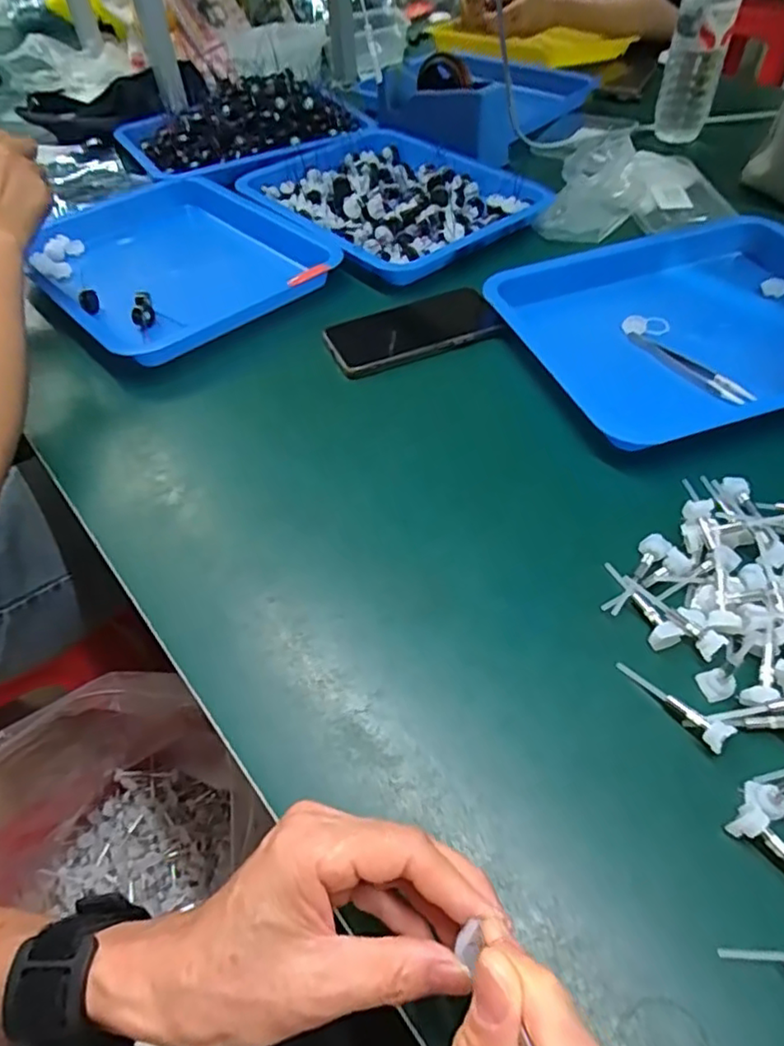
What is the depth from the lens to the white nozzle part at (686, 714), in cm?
33.8
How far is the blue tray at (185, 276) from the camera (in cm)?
68.0
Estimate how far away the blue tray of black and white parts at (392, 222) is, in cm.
74.5
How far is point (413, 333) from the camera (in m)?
0.576
